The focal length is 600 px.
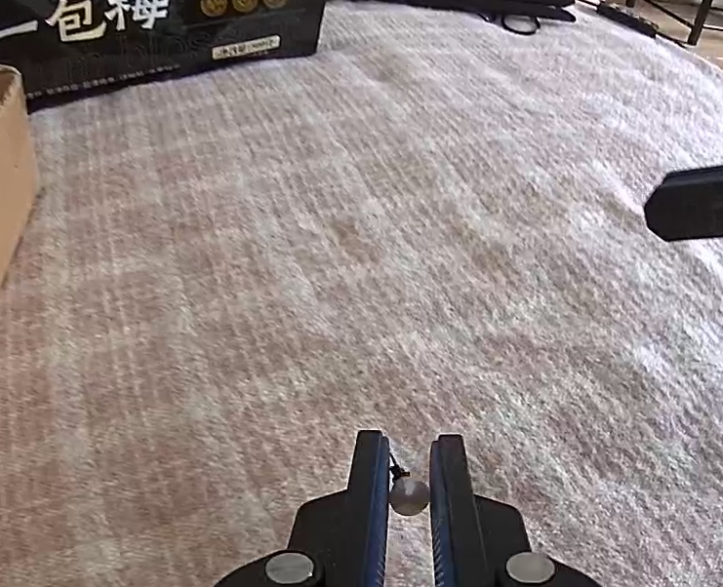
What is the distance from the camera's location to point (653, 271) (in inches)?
10.03

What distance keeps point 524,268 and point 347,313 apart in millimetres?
81

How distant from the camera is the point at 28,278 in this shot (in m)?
0.22

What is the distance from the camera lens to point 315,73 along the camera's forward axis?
366 millimetres

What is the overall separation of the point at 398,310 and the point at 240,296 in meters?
0.06

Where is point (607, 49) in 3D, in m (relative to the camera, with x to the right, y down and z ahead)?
(0.213, -0.217, 0.467)

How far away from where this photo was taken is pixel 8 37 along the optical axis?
0.28 metres

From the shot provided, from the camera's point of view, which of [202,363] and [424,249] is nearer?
[202,363]

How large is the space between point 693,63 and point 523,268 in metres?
0.40

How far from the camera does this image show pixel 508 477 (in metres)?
0.18

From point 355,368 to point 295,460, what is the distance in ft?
0.14

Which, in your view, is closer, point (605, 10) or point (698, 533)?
point (698, 533)

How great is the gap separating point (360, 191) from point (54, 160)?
6.43 inches

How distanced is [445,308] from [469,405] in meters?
0.04

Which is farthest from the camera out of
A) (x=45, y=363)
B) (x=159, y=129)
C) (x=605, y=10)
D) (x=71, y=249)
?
(x=605, y=10)

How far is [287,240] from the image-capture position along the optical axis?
24.9 cm

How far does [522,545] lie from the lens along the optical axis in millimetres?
85

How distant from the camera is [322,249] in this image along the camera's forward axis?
0.25 metres

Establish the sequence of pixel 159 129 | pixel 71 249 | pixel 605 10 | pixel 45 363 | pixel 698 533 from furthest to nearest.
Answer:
1. pixel 605 10
2. pixel 159 129
3. pixel 71 249
4. pixel 45 363
5. pixel 698 533

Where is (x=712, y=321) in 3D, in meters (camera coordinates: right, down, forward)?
(0.157, 0.012, 0.237)

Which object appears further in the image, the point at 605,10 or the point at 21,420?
the point at 605,10

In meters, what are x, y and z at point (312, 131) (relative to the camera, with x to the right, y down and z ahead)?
(-0.027, -0.087, 0.313)

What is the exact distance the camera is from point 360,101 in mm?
341
